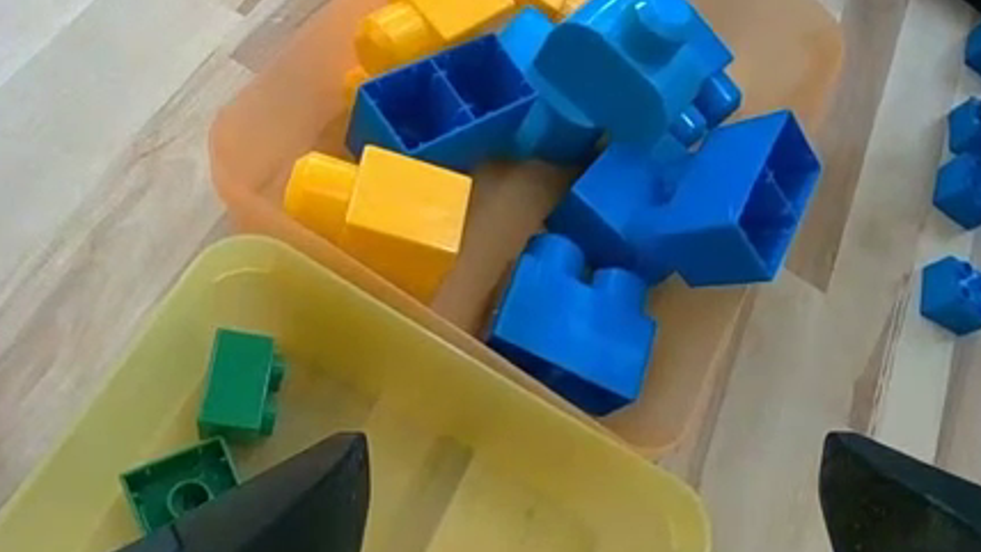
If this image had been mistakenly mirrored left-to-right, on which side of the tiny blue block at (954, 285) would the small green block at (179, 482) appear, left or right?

right

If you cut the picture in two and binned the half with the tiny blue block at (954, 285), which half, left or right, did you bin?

right

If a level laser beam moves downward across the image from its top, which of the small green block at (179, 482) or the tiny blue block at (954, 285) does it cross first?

the tiny blue block

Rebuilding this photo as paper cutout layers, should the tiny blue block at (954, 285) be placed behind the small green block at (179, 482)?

yes

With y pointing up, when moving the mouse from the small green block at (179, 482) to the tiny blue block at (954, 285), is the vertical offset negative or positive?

positive

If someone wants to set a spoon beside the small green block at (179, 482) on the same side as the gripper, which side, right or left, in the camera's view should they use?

right

